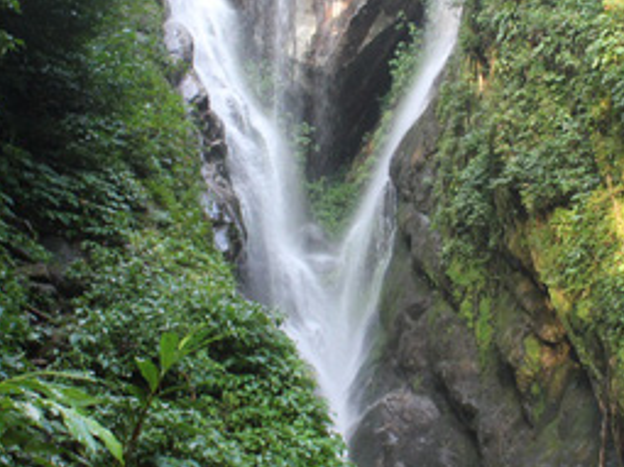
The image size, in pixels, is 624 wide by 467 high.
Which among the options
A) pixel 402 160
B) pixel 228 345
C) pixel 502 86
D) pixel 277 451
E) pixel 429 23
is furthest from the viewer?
pixel 429 23

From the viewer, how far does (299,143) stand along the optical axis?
74.6 feet

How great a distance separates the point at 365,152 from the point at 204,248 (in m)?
11.5

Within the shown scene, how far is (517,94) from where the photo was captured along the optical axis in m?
12.1

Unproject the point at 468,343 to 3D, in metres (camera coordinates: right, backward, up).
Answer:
(2.49, -13.38, -1.73)

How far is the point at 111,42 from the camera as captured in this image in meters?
11.3

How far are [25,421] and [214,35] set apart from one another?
2037 centimetres

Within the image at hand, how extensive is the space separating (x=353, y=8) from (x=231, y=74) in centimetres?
375

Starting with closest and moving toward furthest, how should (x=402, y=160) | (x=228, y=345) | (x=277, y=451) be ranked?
(x=277, y=451) < (x=228, y=345) < (x=402, y=160)

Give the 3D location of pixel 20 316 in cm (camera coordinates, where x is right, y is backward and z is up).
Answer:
(-207, -663, -59)

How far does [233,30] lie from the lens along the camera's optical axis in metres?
23.9

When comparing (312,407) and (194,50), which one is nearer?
(312,407)

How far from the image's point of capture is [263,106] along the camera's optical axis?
898 inches

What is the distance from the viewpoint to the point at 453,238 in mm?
14201

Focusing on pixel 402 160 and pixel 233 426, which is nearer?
pixel 233 426

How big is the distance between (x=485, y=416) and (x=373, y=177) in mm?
9703

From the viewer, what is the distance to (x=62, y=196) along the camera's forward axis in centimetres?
958

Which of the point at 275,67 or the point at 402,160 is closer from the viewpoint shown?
the point at 402,160

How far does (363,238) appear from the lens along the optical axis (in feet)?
63.8

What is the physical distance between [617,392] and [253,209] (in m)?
12.6

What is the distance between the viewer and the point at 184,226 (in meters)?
11.3

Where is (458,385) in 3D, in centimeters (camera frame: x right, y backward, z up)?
(228, -1310, -233)

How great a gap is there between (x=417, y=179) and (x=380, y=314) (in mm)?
2762
